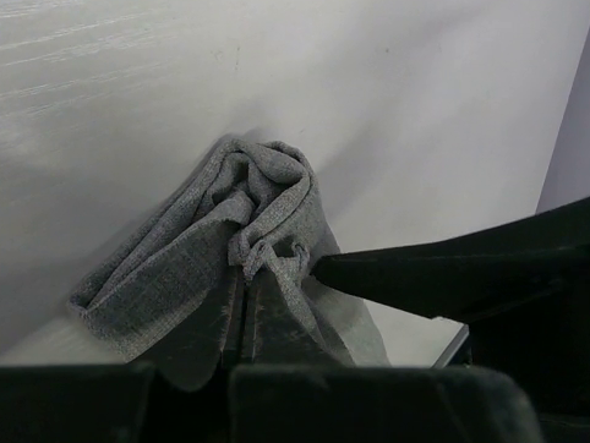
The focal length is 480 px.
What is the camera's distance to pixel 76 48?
0.369 feet

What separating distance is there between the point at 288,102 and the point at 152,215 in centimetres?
7.0

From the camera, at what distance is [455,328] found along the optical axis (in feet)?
1.834

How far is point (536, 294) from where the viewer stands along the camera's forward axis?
176 mm

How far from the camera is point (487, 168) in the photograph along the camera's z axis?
442mm

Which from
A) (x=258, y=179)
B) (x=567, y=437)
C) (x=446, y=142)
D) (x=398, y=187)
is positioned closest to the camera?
(x=567, y=437)

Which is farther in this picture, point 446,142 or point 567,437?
point 446,142

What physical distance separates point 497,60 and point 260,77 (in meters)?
0.265

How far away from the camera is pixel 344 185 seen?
23.9 centimetres

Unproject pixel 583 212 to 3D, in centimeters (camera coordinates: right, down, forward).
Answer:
(9.1, -0.3, 15.5)

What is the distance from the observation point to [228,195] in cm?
16.1

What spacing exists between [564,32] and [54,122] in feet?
1.776

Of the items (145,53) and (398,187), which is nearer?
(145,53)

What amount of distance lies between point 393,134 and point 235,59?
13.2 cm

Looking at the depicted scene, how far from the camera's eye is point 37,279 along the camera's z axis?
123mm

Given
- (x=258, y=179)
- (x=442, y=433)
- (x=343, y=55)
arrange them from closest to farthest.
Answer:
1. (x=442, y=433)
2. (x=258, y=179)
3. (x=343, y=55)

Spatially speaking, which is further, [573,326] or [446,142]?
[446,142]

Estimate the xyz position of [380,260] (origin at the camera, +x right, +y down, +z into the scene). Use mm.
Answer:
(29, 13, 166)

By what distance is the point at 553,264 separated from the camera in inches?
6.15

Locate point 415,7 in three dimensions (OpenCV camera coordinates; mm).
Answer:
(59, -105, 239)

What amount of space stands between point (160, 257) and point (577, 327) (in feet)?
0.452

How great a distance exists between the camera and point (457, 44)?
29.4 centimetres

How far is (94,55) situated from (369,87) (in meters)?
0.142
